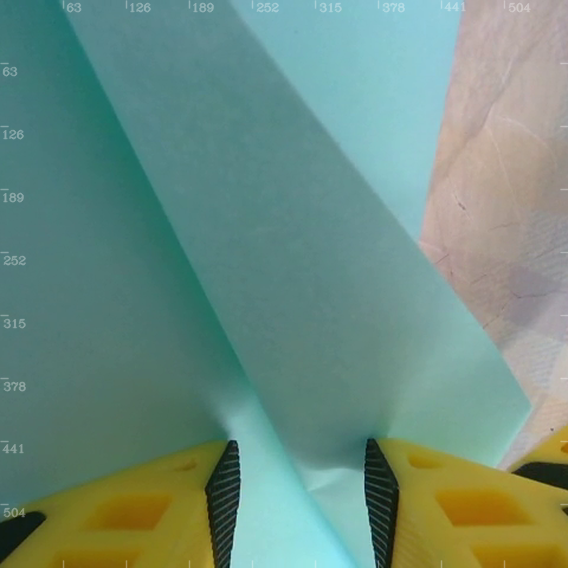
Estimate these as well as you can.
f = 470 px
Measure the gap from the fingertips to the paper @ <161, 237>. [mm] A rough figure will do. 54 mm
